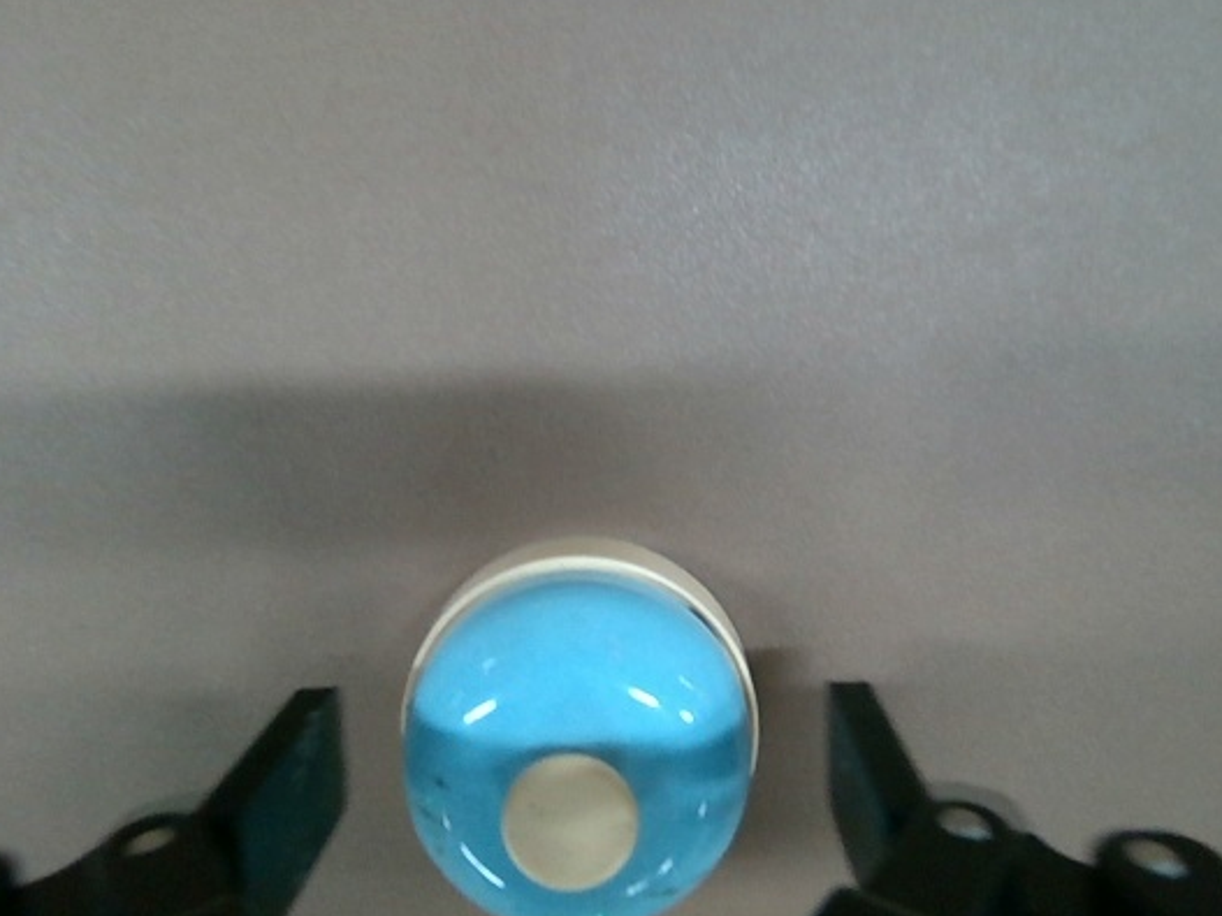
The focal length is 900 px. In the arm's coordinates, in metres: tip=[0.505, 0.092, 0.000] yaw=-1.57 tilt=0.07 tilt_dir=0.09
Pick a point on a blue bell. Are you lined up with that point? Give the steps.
Blue bell: at (578, 750)
Where the gripper would land: (583, 708)
Gap right in the image ≈ 0.001 m
Gap up in the image ≈ 0.007 m, ignoring height (the point only appears below the landing spot because of the viewpoint)
Image right, in the arm's axes = (cos(yaw), sin(yaw)) = (cos(-1.57), sin(-1.57)) = (0.001, -1.000)
Image up, in the arm's axes = (-sin(yaw), cos(yaw)) = (1.000, 0.001)
Move = gap right × image right + gap up × image up = 0.001 × (0.001, -1.000) + 0.007 × (1.000, 0.001) = (0.007, -0.001) m
Target = tip + move = (0.505, 0.092) + (0.007, -0.001) = (0.512, 0.091) m
Length of the move = √(0.007² + (-0.001)²) = 0.007 m
Lined up (within 0.02 m)? 0.007 < 0.02, so yes
